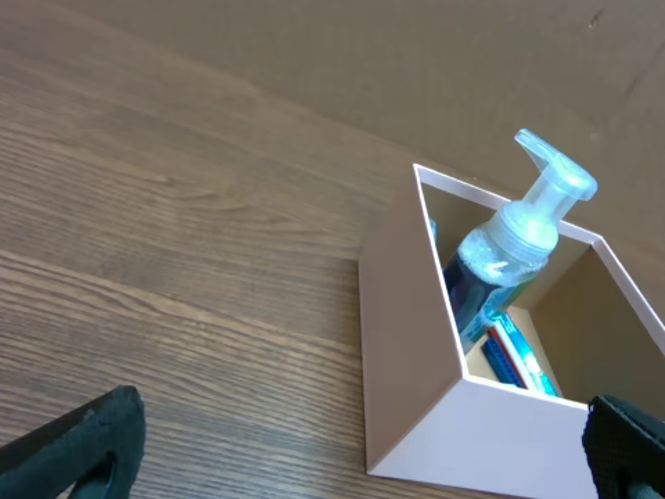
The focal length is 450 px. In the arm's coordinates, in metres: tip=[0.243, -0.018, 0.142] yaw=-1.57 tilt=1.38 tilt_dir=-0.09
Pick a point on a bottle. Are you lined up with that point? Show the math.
Bottle: at (503, 251)
Spot straight below the gripper: below the picture
Error right in the picture ≈ 0.111 m
Error up in the picture ≈ 0.164 m
Picture right, in the arm's axes = (cos(yaw), sin(yaw)) = (cos(-1.57), sin(-1.57)) = (0.001, -1.000)
Picture up, in the arm's axes = (-sin(yaw), cos(yaw)) = (1.000, 0.001)
Move = error right × picture right + error up × picture up = 0.111 × (0.001, -1.000) + 0.164 × (1.000, 0.001) = (0.164, -0.111) m
Target = tip + move = (0.243, -0.018) + (0.164, -0.111) = (0.407, -0.129) m
Distance to move = √(0.164² + (-0.111)²) = 0.198 m
Lined up (within 0.02 m)? 0.198 ≥ 0.02, so no
